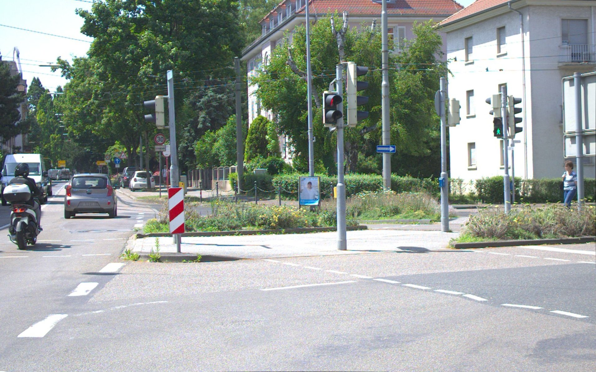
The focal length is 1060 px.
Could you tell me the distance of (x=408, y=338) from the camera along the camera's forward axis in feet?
31.2

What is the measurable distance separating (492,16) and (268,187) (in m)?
14.9

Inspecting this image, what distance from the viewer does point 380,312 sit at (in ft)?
36.6

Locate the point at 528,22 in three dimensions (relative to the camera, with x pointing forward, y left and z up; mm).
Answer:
(52906, -11544, 7902)

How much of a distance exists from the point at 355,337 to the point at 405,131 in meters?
38.9

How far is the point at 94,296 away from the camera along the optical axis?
41.0 ft

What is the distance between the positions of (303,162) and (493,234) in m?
40.6

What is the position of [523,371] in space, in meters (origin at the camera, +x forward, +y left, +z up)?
(7.92, -1.69, -1.40)

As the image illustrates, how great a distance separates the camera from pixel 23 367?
8.15 meters

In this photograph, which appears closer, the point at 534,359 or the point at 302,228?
the point at 534,359

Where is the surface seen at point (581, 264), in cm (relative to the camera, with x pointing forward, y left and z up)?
(1651, -443, -127)

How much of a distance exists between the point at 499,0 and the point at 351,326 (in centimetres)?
4962

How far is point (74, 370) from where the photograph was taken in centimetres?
804

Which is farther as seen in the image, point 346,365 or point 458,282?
point 458,282

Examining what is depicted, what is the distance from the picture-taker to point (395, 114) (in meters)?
45.3

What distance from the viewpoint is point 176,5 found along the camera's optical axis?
52561 mm

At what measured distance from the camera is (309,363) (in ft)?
27.0

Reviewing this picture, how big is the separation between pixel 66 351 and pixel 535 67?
4613 centimetres

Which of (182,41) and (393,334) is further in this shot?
(182,41)

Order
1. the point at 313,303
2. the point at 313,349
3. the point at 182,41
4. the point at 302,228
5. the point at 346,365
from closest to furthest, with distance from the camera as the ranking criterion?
1. the point at 346,365
2. the point at 313,349
3. the point at 313,303
4. the point at 302,228
5. the point at 182,41

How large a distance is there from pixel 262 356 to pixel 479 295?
15.0 ft

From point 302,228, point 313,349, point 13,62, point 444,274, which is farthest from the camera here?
point 13,62

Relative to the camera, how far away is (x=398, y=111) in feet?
149
